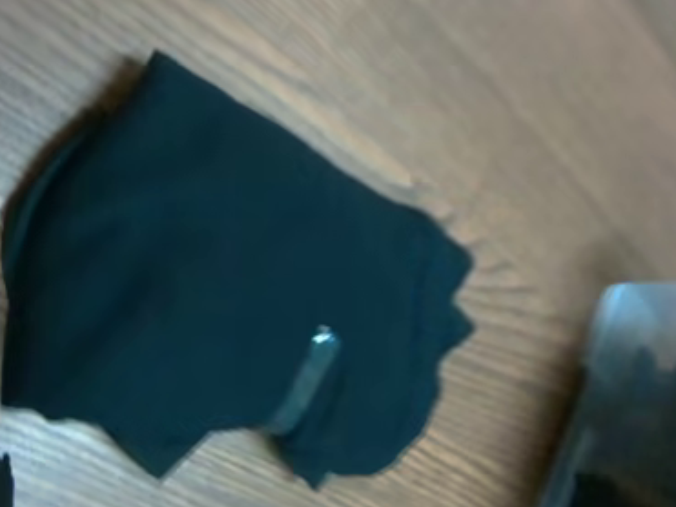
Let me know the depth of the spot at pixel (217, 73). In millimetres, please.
Around 265 mm.
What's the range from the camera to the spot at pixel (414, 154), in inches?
Around 13.4 in.
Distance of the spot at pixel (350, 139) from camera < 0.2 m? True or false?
False.
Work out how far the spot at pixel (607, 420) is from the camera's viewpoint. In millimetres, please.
Around 416 mm.
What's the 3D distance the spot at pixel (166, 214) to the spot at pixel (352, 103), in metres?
Around 0.132 m.
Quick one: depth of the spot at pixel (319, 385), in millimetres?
Around 264 mm.
